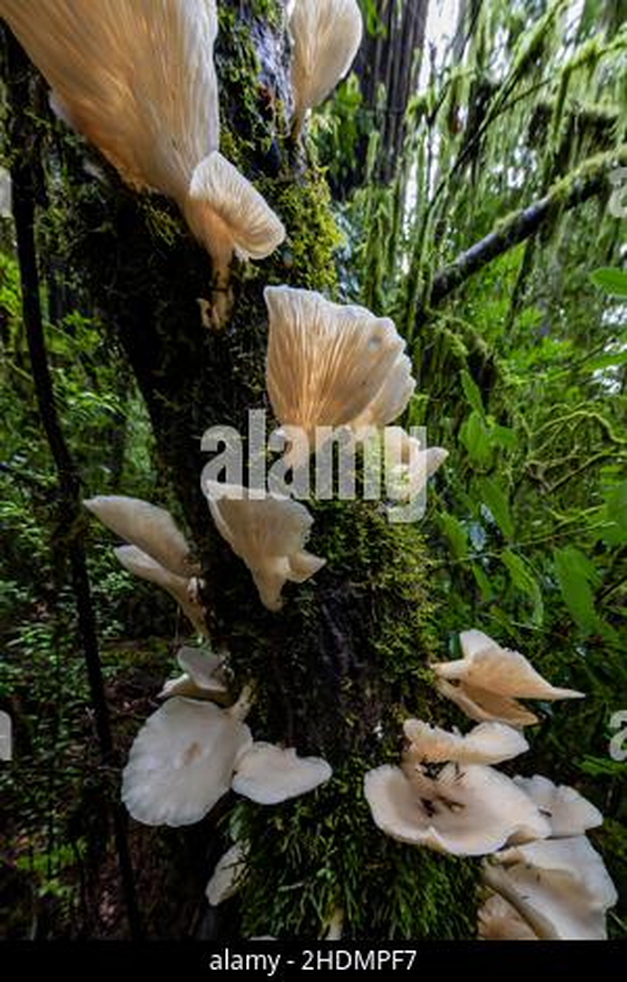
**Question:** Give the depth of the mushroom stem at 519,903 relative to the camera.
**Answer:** roughly 12.8 inches

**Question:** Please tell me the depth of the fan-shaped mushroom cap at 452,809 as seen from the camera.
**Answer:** roughly 12.9 inches

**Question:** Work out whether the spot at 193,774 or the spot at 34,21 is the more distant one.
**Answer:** the spot at 193,774

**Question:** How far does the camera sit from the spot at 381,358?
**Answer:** roughly 13.1 inches

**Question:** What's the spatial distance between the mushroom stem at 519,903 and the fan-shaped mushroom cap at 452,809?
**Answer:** roughly 2.3 inches

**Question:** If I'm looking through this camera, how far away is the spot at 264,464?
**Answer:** roughly 13.8 inches

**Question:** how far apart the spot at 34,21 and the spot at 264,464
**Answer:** roughly 8.6 inches

